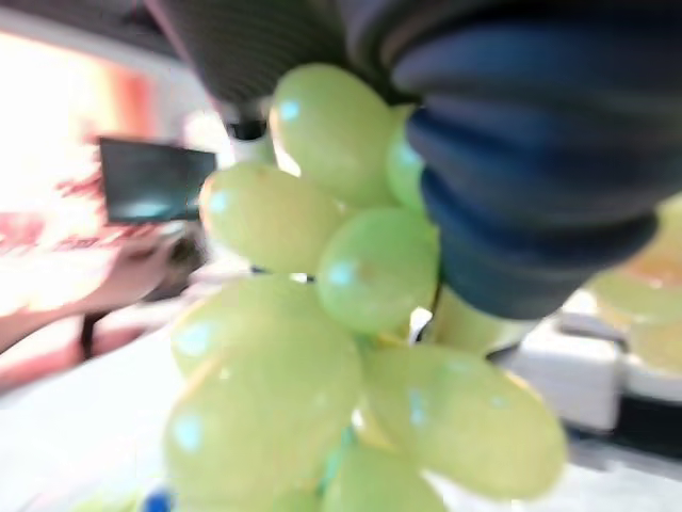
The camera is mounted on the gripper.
Of the point at 567,143 and the point at 303,284, the more remote from the camera is the point at 303,284.
A straight line from the point at 476,373 to the point at 567,143 would be 5.1 centimeters long.
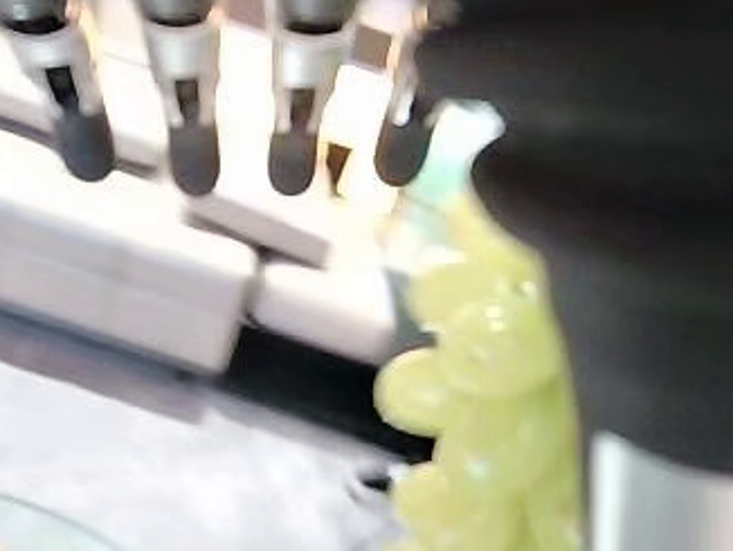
Of the point at 518,401 and the point at 731,306, the more remote from the camera is the point at 518,401.
A straight line from the point at 34,405 to the point at 653,253 would be 141.0 centimeters long.
